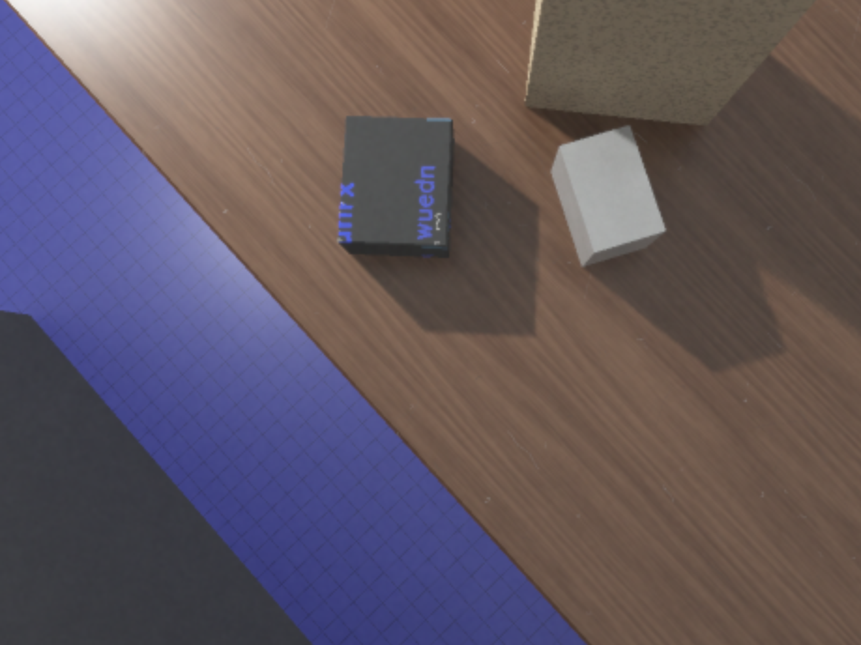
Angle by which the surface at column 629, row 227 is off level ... 0°
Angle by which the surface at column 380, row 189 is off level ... 0°
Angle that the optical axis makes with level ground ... 85°
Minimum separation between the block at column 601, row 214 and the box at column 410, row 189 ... 0.051 m
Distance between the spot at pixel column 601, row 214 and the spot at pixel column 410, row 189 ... 0.091 m
